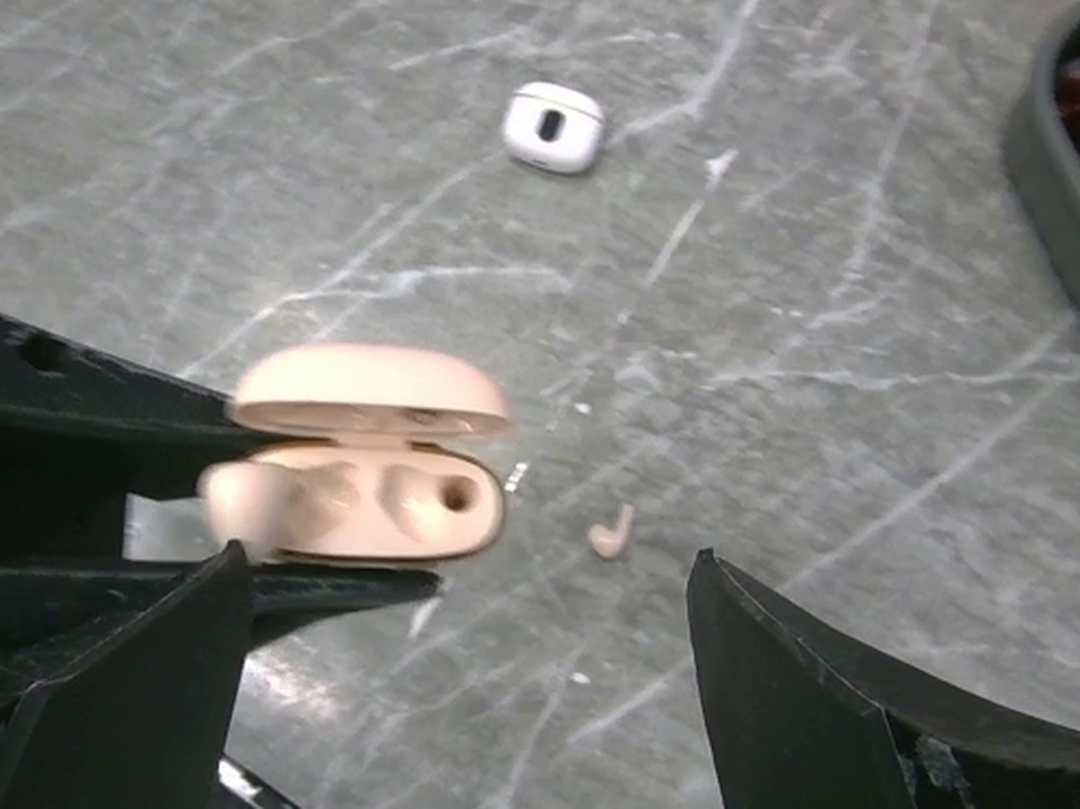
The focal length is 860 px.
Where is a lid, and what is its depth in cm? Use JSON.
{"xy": [317, 387], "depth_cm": 15.2}
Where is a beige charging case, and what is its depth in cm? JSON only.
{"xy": [371, 489], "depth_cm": 16.7}
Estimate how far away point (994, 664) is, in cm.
44.1
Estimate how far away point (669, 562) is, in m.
0.450
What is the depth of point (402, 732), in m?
0.439
